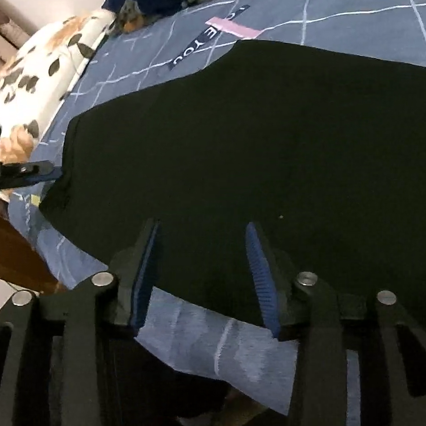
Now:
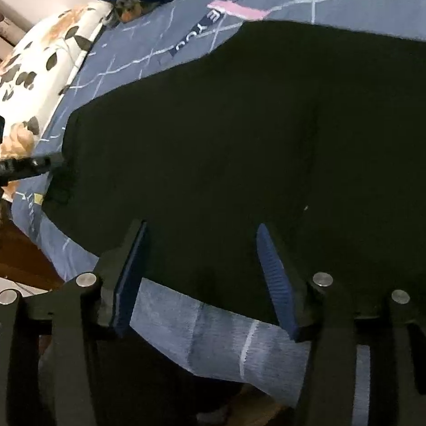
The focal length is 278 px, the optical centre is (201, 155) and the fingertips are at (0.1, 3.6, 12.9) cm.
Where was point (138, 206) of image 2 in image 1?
[134, 209]
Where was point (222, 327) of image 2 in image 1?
[201, 323]
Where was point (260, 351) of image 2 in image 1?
[234, 347]
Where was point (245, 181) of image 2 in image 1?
[234, 189]
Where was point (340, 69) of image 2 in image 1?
[323, 89]
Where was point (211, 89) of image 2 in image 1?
[203, 104]
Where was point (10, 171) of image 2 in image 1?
out of view
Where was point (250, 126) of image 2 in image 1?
[238, 139]
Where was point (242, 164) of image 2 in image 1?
[231, 173]
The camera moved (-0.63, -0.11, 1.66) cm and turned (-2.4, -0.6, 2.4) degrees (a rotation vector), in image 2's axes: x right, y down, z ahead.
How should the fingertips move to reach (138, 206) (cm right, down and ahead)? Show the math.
Same point in image 1: (134, 209)
Lens distortion: small
Without the rotation = (134, 209) rotated by (2.4, 0.6, -2.4) degrees = (140, 200)
Disparity in y = 200 - 206 = -6 px, too small to triangulate
Depth by eye: about 22.4 cm
Right of the camera: about -5.3 cm
Down from the camera: about 4.3 cm
Offset = (right, down, depth) - fingertips = (-5.3, 4.3, 22.4) - (0.1, 3.6, 12.9) = (-5.4, 0.7, 9.5) cm
Is that point where the fingertips would close? no
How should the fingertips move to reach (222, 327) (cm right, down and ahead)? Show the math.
Same point in image 1: (201, 323)
Lens distortion: large, but it has little effect on this depth
Without the rotation = (201, 323) rotated by (2.4, 0.6, -2.4) degrees = (211, 307)
Disparity in y = 307 - 327 = -20 px
Pixels from centre = 307 - 155 = 152 px
Depth = (focal length * move down - pixels from centre * move ahead) / disparity = (278 * (-0.11) - 152 * 1.66) / (-20) = (-30.58 - 252.32) / (-20) = -282.9 / (-20) = 14.1 cm
Right of the camera: about 1.2 cm
Down from the camera: about 10.2 cm
Offset = (right, down, depth) - fingertips = (1.2, 10.2, 14.1) - (0.1, 3.6, 12.9) = (1.1, 6.6, 1.2) cm
Is that point where the fingertips would close? no
